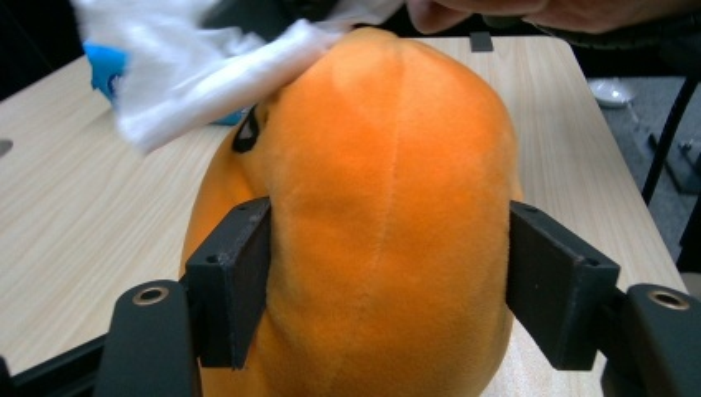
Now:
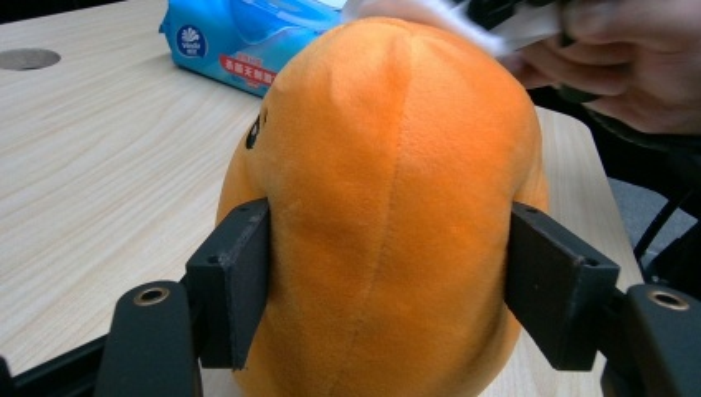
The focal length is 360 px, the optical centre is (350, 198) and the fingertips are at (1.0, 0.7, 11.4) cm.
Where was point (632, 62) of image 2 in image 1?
out of view
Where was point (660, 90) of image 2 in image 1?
out of view
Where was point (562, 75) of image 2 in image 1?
[471, 6]
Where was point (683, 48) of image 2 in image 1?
out of view
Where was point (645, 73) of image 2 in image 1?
out of view
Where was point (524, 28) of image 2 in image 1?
out of view
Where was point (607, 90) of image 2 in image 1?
[528, 7]
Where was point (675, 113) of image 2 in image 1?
[622, 4]
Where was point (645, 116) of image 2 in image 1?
[588, 17]
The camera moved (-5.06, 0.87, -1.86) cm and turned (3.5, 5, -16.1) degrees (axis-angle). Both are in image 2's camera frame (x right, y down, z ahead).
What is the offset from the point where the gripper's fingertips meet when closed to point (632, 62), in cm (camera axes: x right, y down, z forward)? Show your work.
Match in image 1: out of view, so can't triangulate
Estimated depth ≈ 17.8 cm
Right of the camera ≈ 14.1 cm
Down from the camera ≈ -6.8 cm
Offset = (right, down, depth) − fingertips = (14.1, -6.8, 17.8) − (1.0, 0.7, 11.4) = (13.1, -7.5, 6.4) cm
Between the fingers? no
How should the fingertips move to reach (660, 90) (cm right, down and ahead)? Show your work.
Match in image 1: out of view, so can't triangulate
Estimated depth ≈ 18.0 cm
Right of the camera ≈ 15.7 cm
Down from the camera ≈ -5.5 cm
Offset = (right, down, depth) − fingertips = (15.7, -5.5, 18.0) − (1.0, 0.7, 11.4) = (14.7, -6.2, 6.6) cm
Between the fingers? no
